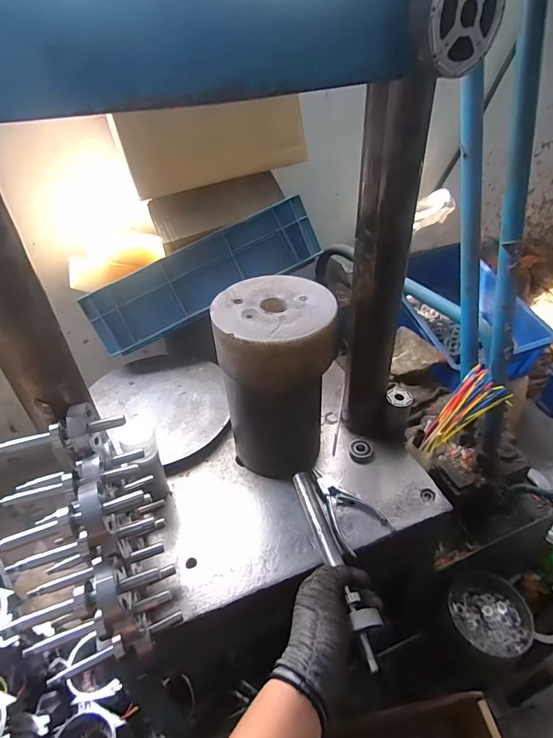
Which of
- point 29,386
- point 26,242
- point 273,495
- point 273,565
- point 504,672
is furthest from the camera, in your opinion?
point 26,242

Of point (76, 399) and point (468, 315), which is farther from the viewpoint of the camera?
point (468, 315)

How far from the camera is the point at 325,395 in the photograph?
2.480 feet

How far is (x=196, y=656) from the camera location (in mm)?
726

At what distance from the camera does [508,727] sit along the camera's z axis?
727 millimetres

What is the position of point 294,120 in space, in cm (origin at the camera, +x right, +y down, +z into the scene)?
(3.0, -42.7, 73.8)

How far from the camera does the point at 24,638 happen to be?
64.1 centimetres

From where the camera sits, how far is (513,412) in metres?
1.114

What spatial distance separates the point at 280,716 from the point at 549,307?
1.488 m

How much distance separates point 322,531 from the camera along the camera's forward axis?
519 millimetres

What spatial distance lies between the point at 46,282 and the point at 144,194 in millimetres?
365

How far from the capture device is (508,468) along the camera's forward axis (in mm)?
733

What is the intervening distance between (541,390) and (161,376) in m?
1.153

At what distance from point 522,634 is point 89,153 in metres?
1.153

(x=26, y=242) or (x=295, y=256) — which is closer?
(x=295, y=256)

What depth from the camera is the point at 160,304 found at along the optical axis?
0.751 metres

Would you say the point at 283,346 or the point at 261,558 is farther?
the point at 261,558

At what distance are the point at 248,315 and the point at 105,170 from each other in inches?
23.86

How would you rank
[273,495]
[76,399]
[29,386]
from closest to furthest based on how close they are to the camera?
[29,386] < [76,399] < [273,495]

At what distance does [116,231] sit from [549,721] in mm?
1239

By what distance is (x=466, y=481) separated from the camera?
707mm

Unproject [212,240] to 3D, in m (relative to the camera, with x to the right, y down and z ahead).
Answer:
(-0.111, -0.224, 0.747)

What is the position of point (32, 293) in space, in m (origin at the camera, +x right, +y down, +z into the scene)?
(-0.216, -0.067, 0.381)
